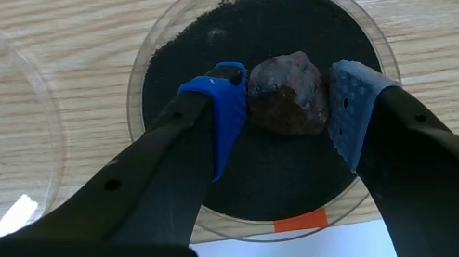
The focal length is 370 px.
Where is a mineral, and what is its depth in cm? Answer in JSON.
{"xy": [282, 92], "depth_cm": 12.9}
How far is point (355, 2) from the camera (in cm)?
13.2
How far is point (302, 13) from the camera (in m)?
0.130
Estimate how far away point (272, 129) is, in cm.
14.1
